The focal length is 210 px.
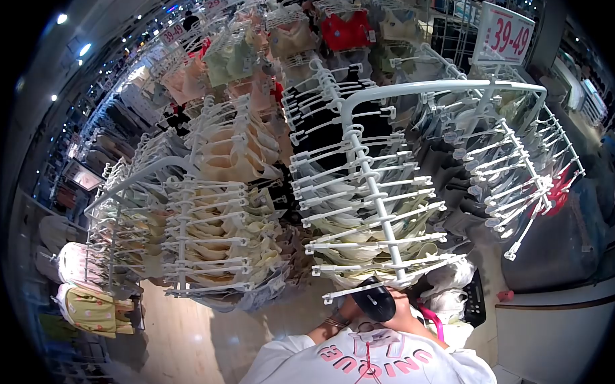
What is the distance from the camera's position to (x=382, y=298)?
34.1cm

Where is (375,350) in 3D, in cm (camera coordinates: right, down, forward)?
(11.9, 28.3, 27.2)

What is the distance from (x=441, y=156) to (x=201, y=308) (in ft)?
6.872

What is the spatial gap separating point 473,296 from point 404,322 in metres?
0.958

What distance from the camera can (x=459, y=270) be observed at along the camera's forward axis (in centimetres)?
77.3

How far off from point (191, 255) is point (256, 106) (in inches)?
42.94

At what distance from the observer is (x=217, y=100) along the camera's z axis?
1.442 metres

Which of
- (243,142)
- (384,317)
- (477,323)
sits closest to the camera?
(384,317)

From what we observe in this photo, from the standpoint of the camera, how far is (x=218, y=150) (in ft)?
2.394

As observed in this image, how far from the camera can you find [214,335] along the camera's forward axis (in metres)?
1.366

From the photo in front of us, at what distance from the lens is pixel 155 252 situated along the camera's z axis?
0.544 metres

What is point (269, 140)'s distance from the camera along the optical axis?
0.729 m

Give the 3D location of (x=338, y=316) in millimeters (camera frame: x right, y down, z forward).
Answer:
(76, 316, 449)

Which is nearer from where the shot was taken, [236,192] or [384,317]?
[384,317]

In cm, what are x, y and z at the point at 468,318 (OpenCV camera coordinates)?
(98.6, 77.1, 78.5)

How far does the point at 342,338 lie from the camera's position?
0.331 m

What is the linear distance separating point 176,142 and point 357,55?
1302 mm

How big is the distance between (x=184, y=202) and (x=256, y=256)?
22.7 centimetres

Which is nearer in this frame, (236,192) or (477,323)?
(236,192)

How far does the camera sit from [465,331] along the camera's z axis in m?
0.615

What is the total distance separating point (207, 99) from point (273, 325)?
1.547 m

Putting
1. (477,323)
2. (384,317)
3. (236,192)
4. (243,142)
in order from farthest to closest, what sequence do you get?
(477,323) > (243,142) > (236,192) > (384,317)
